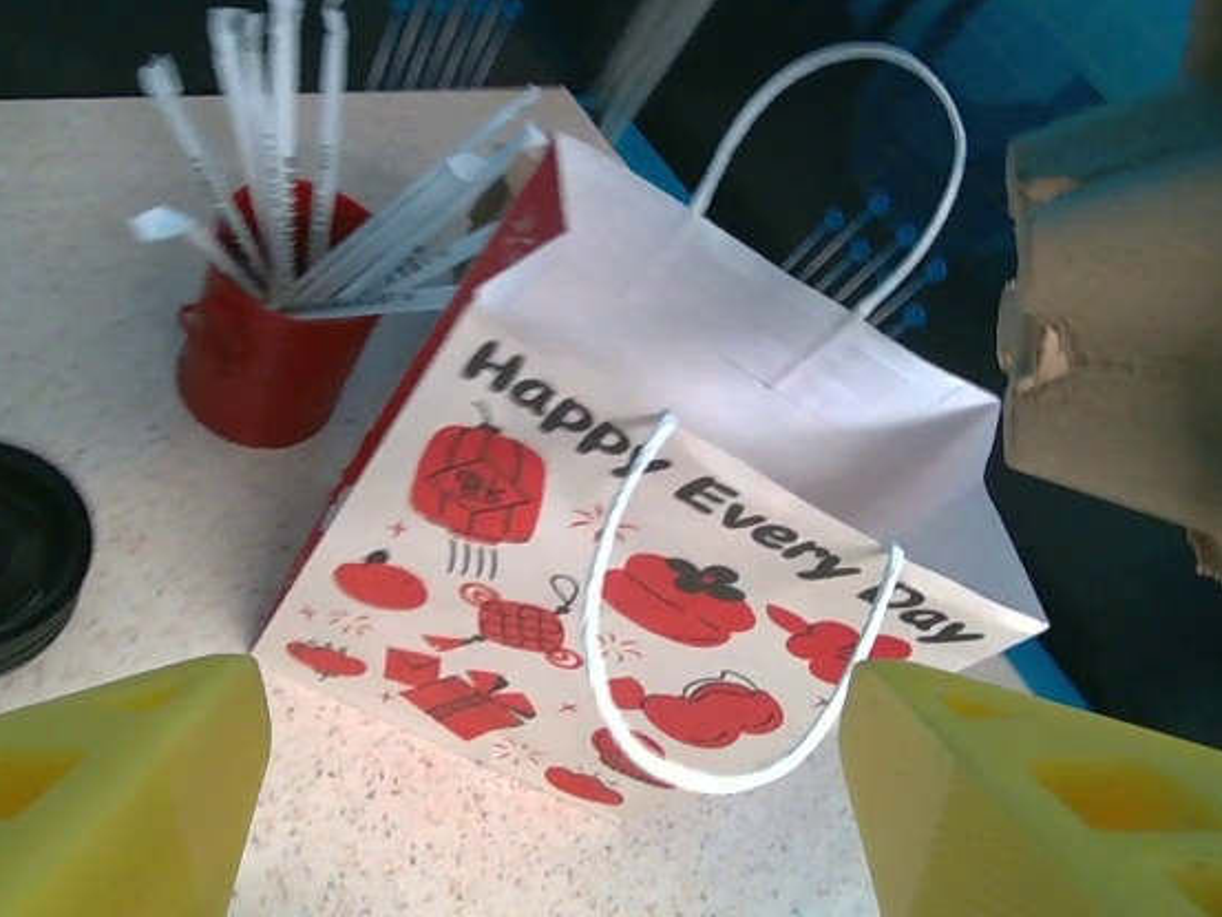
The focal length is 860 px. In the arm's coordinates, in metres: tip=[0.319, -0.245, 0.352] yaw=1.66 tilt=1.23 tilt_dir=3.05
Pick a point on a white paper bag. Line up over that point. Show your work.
White paper bag: pixel (719, 520)
Spot straight below the gripper: below the image
Offset right in the image ≈ 0.107 m
Offset up in the image ≈ 0.109 m
Image right, in the arm's axes = (cos(yaw), sin(yaw)) = (cos(1.66), sin(1.66)) = (-0.089, 0.996)
Image up, in the arm's axes = (-sin(yaw), cos(yaw)) = (-0.996, -0.089)
Move = offset right · image right + offset up · image up = 0.107 · (-0.089, 0.996) + 0.109 · (-0.996, -0.089) = (-0.118, 0.097) m
Goal = tip + move = (0.319, -0.245) + (-0.118, 0.097) = (0.201, -0.148) m
Length of the move = √((-0.118)² + 0.097²) = 0.153 m
Lined up before moving (within 0.02 m)? 0.153 ≥ 0.02, so no
